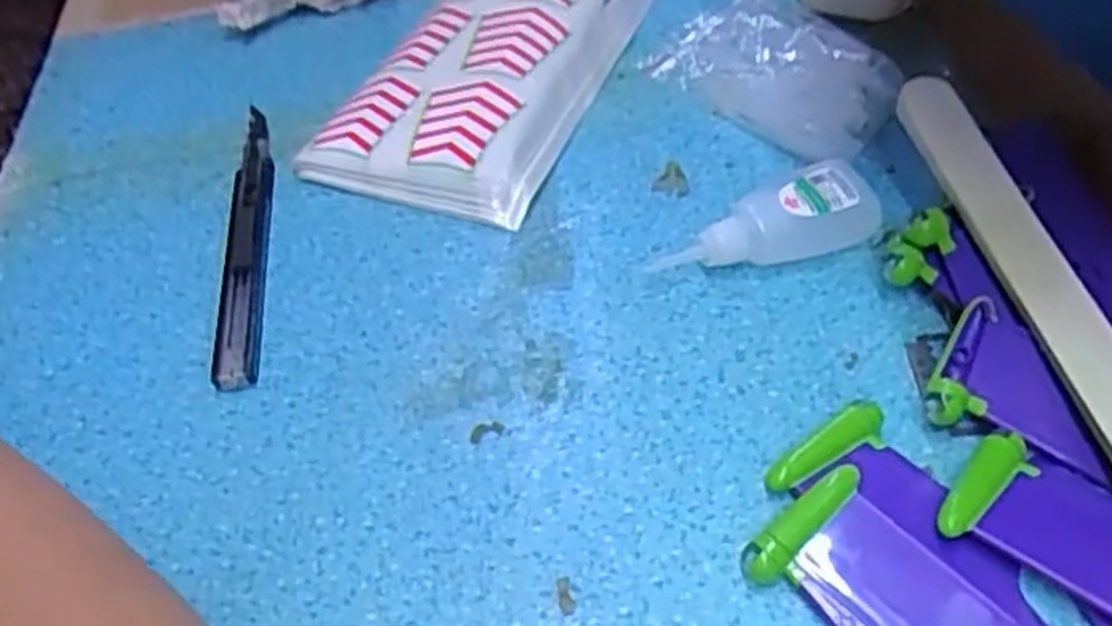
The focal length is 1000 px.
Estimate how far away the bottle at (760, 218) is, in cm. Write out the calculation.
Edges: (646, 269), (875, 192)
Physical span across the line of sight ≈ 8.9 cm
Span in pixels = √((875 − 646)² + (269 − 192)²) = 242 px
Distance from the camera = focal length × physical span / span in pixels = 1000 × 8.9 / 242 = 36.8 cm
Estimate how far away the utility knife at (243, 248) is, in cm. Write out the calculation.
Edges: (264, 115), (232, 392)
Physical span across the line of sight ≈ 11.3 cm
Span in pixels = √((264 − 232)² + (392 − 115)²) = 279 px
Distance from the camera = focal length × physical span / span in pixels = 1000 × 11.3 / 279 = 40.5 cm
